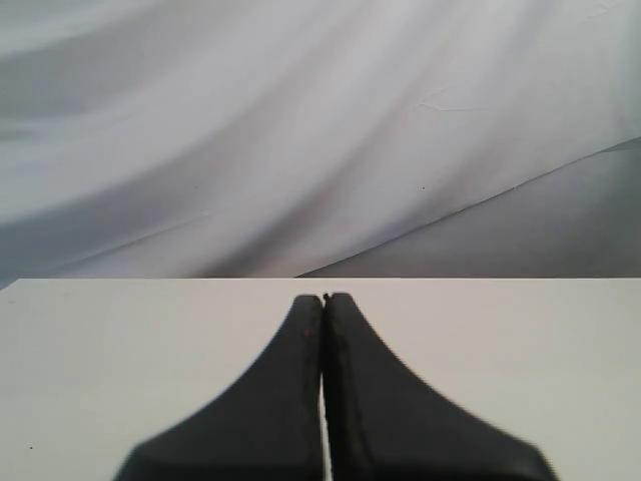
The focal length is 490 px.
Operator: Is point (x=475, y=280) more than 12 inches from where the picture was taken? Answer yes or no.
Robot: yes
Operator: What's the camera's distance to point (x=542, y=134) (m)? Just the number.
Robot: 0.928
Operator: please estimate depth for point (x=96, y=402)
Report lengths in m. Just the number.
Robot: 0.466
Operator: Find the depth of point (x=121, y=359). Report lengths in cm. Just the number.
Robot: 53.3
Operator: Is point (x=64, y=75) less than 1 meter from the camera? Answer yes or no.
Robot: yes
